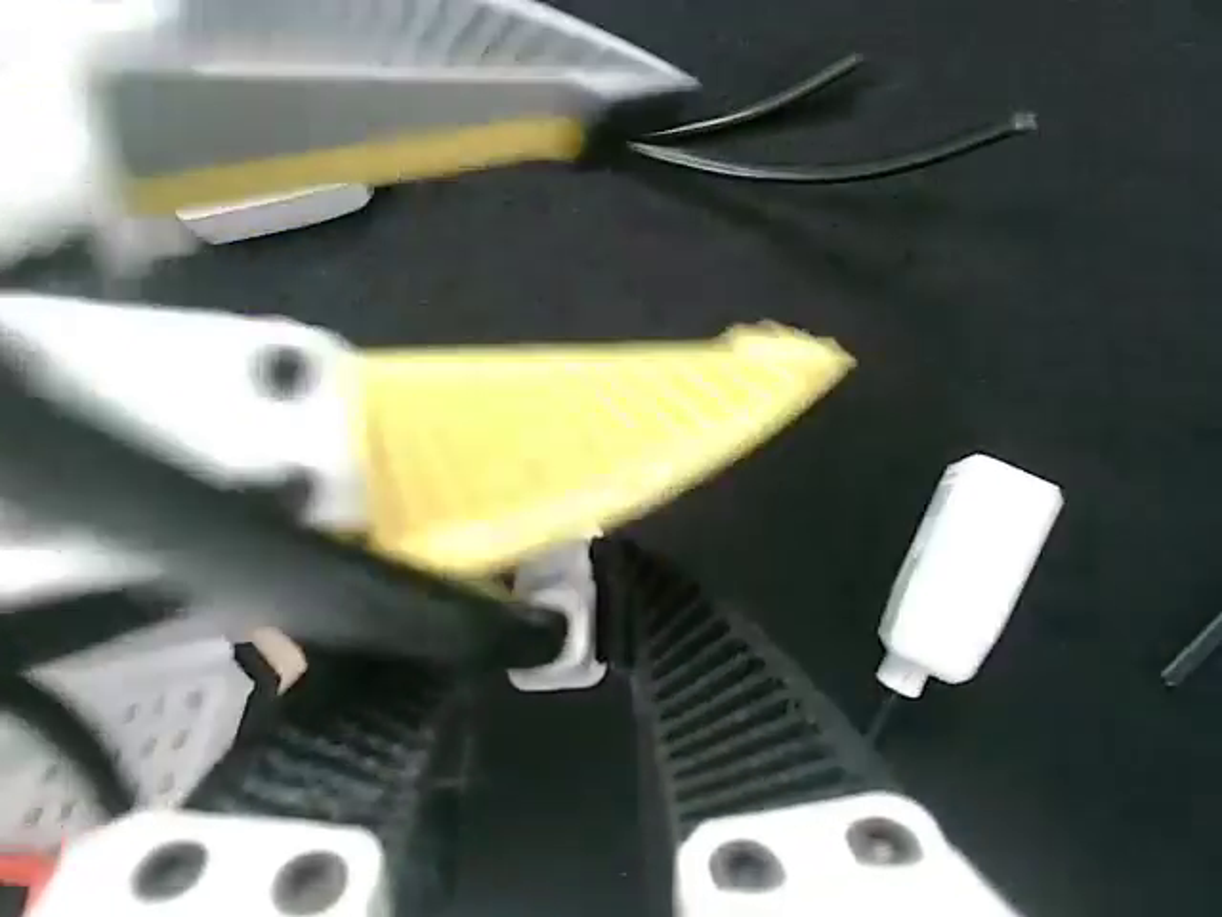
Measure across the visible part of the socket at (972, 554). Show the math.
Physical size ≈ 6.0 cm
Opposite edges: (907, 698), (1013, 465)
Size in the image = √((1013 − 907)² + (698 − 465)²) = 256 px
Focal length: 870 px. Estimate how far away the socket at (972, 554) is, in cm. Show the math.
Distance = focal length × physical size ÷ size in the image = 870 × 6.0 ÷ 256 = 20.4 cm
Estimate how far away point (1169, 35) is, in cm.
23.7
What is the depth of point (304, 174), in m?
0.107
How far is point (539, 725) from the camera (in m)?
0.222
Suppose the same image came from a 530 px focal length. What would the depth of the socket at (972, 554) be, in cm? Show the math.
Distance = focal length × physical size ÷ size in the image = 530 × 6.0 ÷ 256 = 12.4 cm
